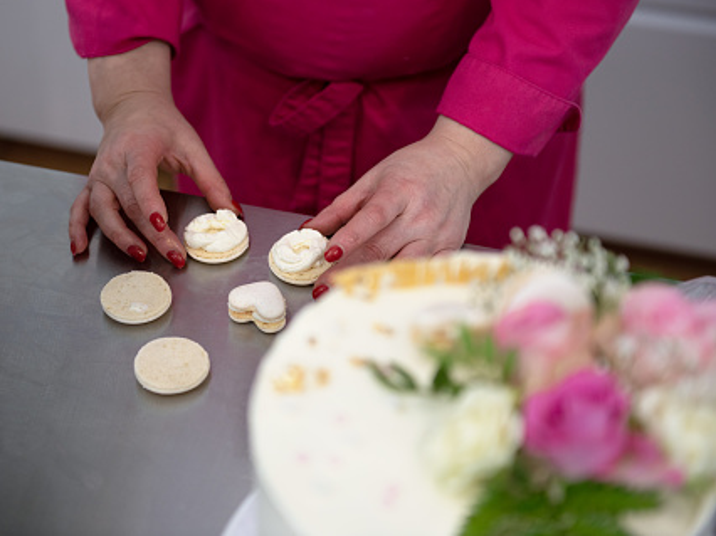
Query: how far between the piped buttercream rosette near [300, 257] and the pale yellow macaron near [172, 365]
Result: 12.9 cm.
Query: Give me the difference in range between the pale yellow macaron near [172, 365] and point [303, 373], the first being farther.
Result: 15.9 cm.
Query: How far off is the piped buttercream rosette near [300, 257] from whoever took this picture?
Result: 88.4 cm.
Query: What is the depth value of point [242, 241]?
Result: 91.7 cm.
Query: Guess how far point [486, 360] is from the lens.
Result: 59.8 cm.
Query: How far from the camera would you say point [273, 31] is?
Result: 102.0 cm.
